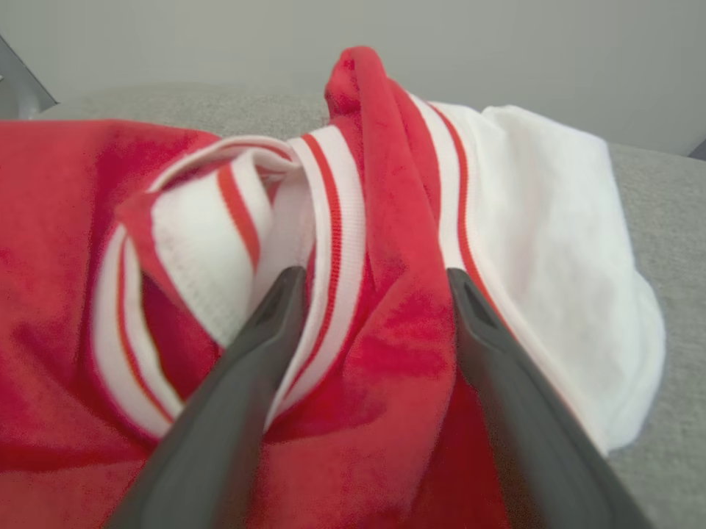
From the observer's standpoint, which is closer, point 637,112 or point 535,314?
point 535,314

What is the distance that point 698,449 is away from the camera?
0.087 metres

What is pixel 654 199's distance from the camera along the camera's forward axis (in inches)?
5.19

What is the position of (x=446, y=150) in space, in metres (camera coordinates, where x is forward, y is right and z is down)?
(0.115, 0.031, -0.037)

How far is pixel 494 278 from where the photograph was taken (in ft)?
0.336

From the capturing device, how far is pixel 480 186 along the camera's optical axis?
0.375 feet

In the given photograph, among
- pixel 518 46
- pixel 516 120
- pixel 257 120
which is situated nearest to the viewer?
pixel 516 120

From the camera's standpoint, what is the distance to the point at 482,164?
0.386 ft

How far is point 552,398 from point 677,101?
0.463 meters

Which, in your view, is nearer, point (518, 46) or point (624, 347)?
point (624, 347)

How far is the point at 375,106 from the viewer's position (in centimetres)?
11.0

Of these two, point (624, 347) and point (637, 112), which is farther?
point (637, 112)

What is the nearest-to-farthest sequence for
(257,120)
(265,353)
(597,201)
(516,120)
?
(265,353), (597,201), (516,120), (257,120)

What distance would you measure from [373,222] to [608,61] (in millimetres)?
398

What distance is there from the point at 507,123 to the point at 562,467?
11.1cm

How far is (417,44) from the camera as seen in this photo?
0.381m

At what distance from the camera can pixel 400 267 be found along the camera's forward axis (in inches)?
3.63

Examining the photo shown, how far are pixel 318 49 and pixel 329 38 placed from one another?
1.8 centimetres

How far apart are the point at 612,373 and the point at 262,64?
477mm

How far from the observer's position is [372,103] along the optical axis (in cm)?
11.1

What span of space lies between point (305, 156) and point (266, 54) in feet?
1.305

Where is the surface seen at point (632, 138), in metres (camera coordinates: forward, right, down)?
(0.390, 0.334, -0.151)

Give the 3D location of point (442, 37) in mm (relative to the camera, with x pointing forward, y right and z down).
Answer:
(368, 96, -244)
